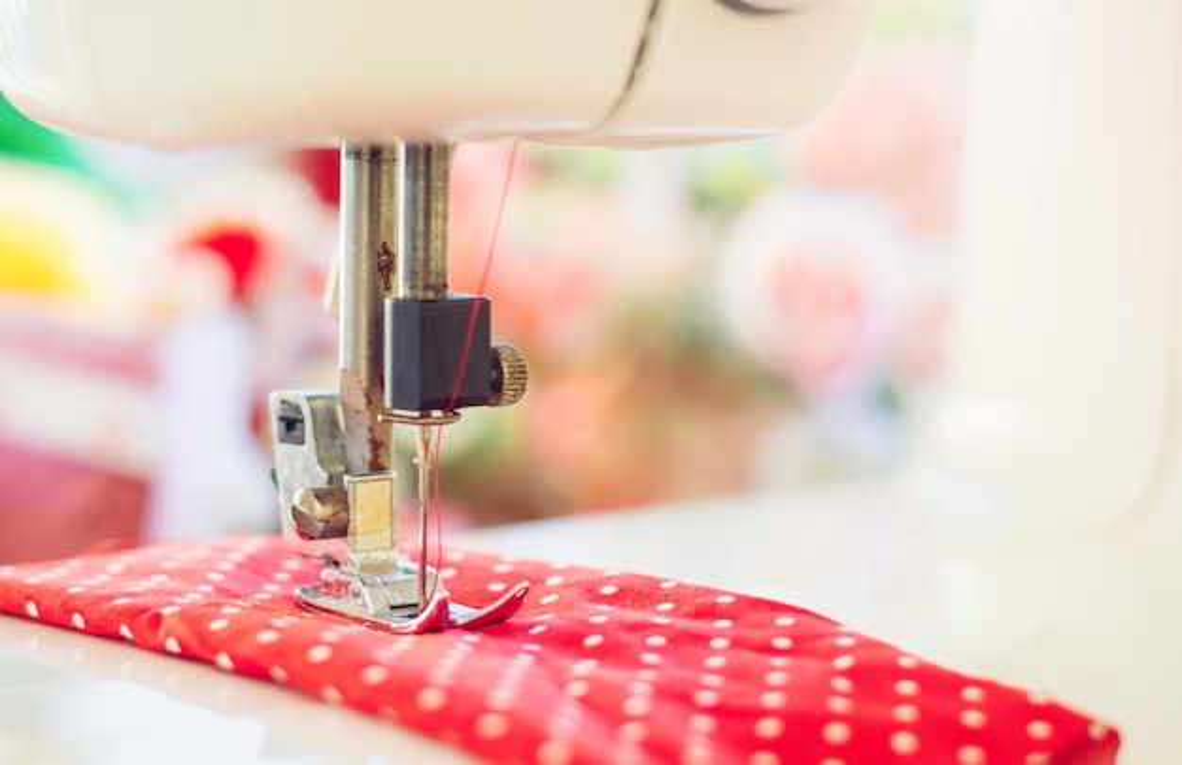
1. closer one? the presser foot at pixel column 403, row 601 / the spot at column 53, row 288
The presser foot at pixel column 403, row 601.
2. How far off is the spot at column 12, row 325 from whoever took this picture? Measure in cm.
44.8 cm.
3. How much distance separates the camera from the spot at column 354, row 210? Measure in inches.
11.9 in.
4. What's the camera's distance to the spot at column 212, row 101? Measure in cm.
26.7 cm.
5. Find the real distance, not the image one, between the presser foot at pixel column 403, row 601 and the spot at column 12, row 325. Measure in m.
0.171 m.
